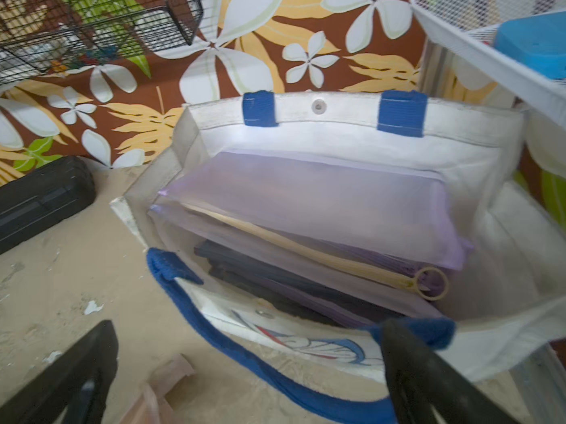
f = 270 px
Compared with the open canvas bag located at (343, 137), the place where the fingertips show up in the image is lower.
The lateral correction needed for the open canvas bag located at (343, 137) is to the right.
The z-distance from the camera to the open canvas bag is 28.9 centimetres.
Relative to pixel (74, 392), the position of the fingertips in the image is higher.
